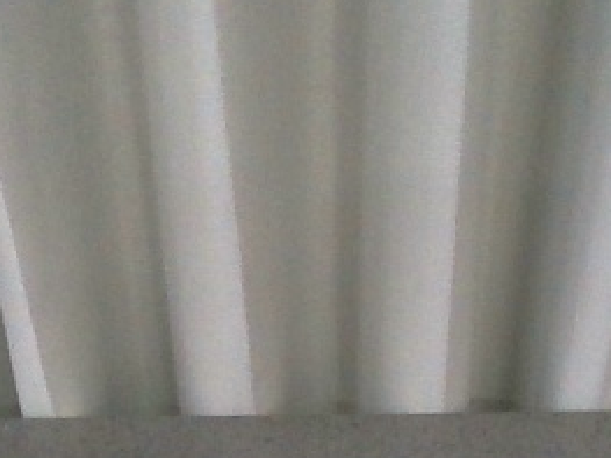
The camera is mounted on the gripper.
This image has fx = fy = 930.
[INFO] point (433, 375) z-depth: 64 cm
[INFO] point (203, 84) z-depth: 56 cm
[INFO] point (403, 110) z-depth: 58 cm
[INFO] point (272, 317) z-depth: 65 cm
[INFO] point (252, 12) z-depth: 56 cm
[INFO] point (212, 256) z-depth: 61 cm
